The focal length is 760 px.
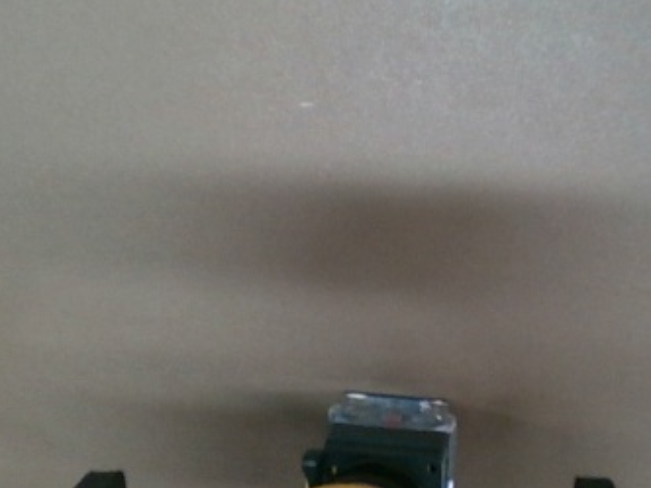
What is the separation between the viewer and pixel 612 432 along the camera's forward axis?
225 mm

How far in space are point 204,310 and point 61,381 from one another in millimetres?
52

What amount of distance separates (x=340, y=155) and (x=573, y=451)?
0.115 m

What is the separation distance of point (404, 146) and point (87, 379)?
123mm

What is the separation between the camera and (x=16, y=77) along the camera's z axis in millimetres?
235

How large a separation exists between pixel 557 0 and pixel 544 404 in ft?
0.393

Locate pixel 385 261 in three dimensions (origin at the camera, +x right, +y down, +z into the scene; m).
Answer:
(0.018, 0.005, 0.227)

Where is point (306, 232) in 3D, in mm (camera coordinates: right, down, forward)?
(-5, -4, 229)

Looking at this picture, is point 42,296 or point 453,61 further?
point 42,296

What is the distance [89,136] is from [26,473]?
11.1 centimetres

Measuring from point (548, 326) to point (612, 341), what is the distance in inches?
0.79

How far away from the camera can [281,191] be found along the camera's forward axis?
0.750 ft

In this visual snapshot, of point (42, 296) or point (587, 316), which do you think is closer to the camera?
point (587, 316)

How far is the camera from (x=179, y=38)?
226 mm

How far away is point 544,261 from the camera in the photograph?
22.0 centimetres

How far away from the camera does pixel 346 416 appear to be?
217 mm

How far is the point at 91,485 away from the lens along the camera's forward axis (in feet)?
0.486

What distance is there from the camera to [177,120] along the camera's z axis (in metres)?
0.230

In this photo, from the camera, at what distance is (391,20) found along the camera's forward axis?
216 millimetres

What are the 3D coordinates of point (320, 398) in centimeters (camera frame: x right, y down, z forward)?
(-0.1, 4.8, 23.7)
